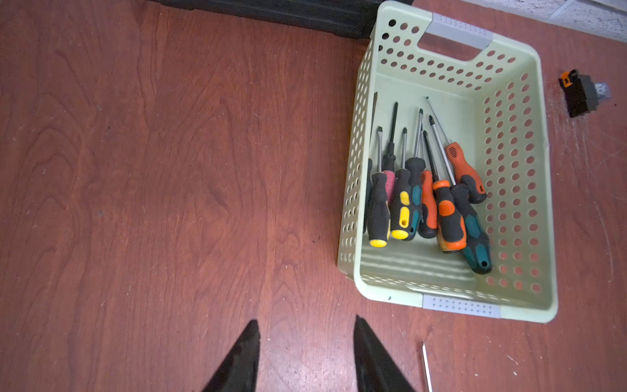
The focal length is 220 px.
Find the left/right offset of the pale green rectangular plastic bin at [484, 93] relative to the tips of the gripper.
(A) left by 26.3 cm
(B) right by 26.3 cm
(B) right by 26.3 cm
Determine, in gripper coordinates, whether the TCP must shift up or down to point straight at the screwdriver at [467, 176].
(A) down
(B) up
(A) down
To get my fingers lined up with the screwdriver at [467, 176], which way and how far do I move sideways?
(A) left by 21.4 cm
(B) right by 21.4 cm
(B) right by 21.4 cm
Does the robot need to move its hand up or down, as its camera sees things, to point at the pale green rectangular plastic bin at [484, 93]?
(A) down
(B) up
(B) up
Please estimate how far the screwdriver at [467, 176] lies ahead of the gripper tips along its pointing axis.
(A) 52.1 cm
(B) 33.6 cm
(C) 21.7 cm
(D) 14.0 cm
(C) 21.7 cm
